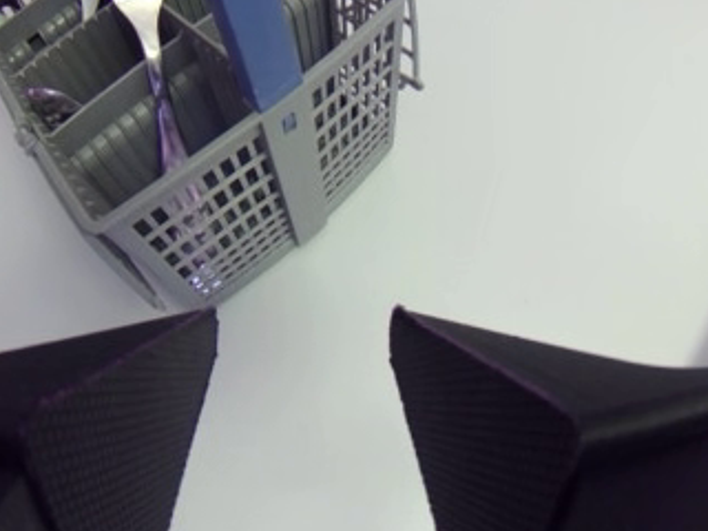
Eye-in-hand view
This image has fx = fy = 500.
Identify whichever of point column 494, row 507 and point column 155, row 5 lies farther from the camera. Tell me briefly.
Point column 155, row 5 is farther.
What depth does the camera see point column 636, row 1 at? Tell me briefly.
I'd say 33 cm.
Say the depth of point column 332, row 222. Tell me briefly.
It's about 27 cm away.
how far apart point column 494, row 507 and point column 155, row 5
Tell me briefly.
Best guess: 21 cm.
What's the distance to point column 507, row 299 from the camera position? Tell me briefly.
It's roughly 25 cm from the lens.
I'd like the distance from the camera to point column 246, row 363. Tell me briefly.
Roughly 24 cm.
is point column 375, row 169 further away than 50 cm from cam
No
